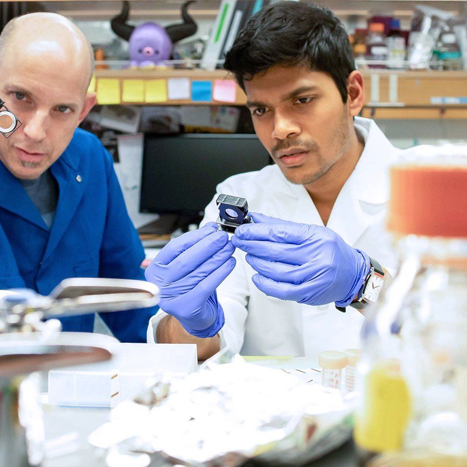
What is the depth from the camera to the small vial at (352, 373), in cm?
80.5
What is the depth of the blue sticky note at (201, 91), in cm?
273.0
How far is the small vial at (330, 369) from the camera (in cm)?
81.9
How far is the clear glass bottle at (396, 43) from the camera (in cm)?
275.6
